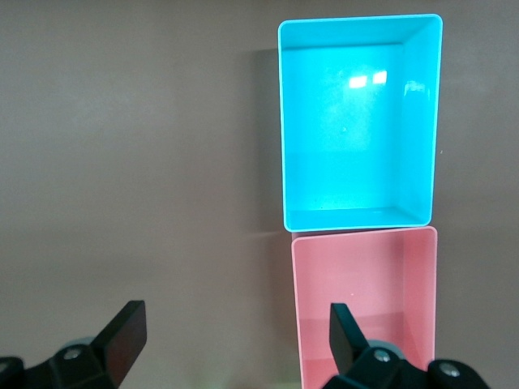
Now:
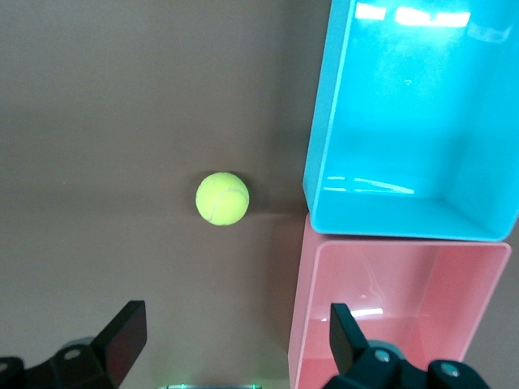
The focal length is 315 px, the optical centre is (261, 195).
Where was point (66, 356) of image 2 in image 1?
on the gripper
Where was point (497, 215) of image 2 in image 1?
[421, 208]
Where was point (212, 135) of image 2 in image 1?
[217, 182]
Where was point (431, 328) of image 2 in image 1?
[412, 315]
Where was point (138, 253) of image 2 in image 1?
[175, 272]
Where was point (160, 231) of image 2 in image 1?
[189, 254]
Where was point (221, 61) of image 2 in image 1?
[218, 135]
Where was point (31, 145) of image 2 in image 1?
[105, 202]
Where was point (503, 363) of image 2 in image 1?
[503, 354]
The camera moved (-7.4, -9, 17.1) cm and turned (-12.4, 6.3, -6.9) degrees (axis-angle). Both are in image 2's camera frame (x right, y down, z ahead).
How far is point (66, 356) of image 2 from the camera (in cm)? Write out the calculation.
In image 1: it moves with the camera, so can't triangulate
Estimated depth ≈ 10.3 cm
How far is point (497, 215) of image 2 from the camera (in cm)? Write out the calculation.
In image 1: (421, 208)
Lens distortion: small
Without the rotation = (421, 208) rotated by (12.4, -6.3, 6.9) degrees = (382, 157)
Disparity in x = 382 − 497 = -115 px
Pixels from centre = 382 − 261 = 121 px
Depth = (focal length × move right − pixels from centre × move ahead) / disparity = (315 × (-7.4) − 121 × 17.1) / (-115) = (-2331 − 2069.1) / (-115) = -4400.1 / (-115) = 38.3 cm
